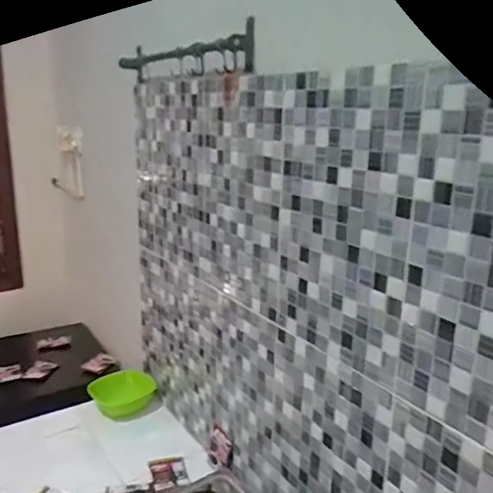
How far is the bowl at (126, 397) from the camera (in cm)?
128.6
